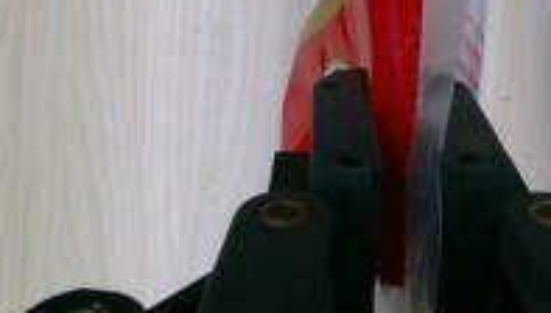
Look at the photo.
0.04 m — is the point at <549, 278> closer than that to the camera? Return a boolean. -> false
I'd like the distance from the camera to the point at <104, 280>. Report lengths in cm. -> 41.3 cm
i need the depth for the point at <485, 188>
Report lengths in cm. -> 8.1 cm
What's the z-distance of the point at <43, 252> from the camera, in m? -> 0.426 m
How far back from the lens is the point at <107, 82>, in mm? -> 402 mm
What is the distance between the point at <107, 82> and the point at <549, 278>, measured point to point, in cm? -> 37.1 cm
